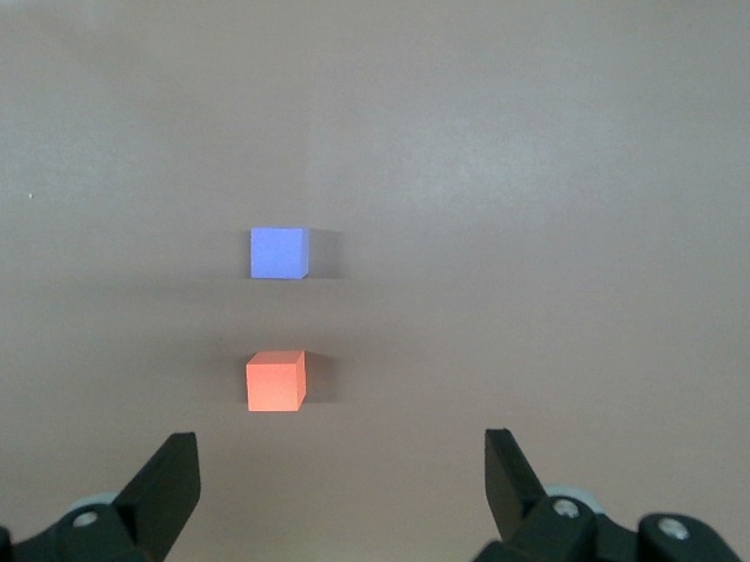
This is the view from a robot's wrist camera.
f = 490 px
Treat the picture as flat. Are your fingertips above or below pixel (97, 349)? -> below
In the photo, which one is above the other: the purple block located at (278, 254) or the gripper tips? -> the purple block located at (278, 254)
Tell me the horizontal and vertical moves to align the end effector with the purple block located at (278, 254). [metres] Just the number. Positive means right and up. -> [-0.099, 0.020]
